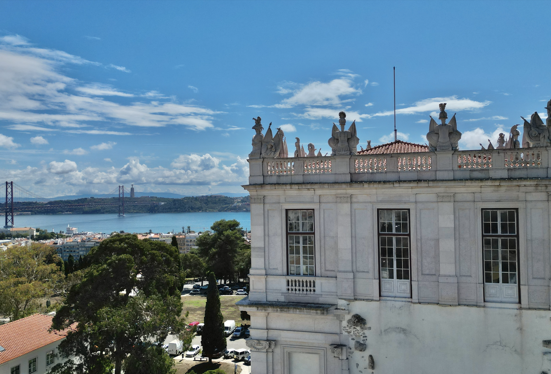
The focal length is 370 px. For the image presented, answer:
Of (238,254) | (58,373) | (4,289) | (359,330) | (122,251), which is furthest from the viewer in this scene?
(238,254)

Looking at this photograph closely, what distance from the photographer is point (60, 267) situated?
174 ft

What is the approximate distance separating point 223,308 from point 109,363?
25.6m

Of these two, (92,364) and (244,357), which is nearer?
(92,364)

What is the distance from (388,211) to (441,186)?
6.28 feet

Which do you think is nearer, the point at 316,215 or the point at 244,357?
the point at 316,215

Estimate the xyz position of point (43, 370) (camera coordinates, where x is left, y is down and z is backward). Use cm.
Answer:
(1637, 1291, -2641)

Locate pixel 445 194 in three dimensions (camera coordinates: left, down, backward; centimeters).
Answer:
(-566, 24, -1245)

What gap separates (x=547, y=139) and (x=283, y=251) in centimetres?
953

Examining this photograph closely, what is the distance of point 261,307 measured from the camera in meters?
13.7

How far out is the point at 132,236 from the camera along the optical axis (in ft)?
95.9

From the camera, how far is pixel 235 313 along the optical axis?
154ft

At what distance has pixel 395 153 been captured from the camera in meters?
13.0

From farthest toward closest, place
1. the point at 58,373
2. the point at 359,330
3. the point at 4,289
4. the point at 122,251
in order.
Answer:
the point at 4,289, the point at 122,251, the point at 58,373, the point at 359,330

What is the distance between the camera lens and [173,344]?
33906 millimetres

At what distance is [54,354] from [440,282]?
86.1ft

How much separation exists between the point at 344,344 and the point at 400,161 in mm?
6687

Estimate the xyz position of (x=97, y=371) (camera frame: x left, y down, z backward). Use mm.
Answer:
(10860, 11212, -22797)

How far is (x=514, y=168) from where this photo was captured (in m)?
12.1

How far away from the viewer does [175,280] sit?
2822 centimetres

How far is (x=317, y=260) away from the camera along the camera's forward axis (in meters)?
13.7

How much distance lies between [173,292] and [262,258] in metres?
17.6
